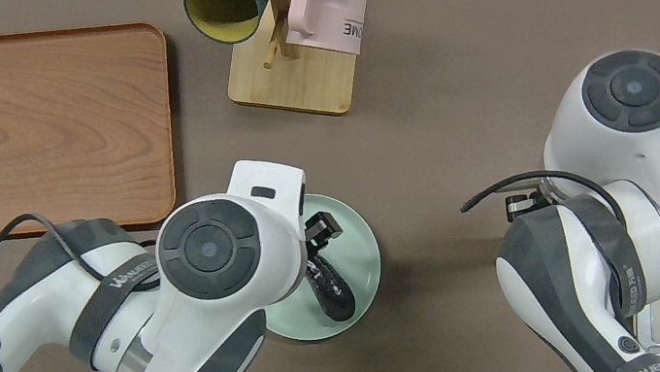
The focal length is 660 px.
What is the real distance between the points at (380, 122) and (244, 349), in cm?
47.1
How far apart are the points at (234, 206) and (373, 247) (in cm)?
40.5
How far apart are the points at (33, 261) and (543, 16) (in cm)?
71.4
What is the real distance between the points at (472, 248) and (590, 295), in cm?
38.2
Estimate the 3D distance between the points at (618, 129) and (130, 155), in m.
0.605
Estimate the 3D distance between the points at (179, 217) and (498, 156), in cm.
53.7
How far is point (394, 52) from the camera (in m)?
0.878
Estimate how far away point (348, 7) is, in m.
0.687
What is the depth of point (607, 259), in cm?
47.9
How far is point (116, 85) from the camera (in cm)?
86.8
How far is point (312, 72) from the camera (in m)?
0.864
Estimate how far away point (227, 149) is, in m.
0.870
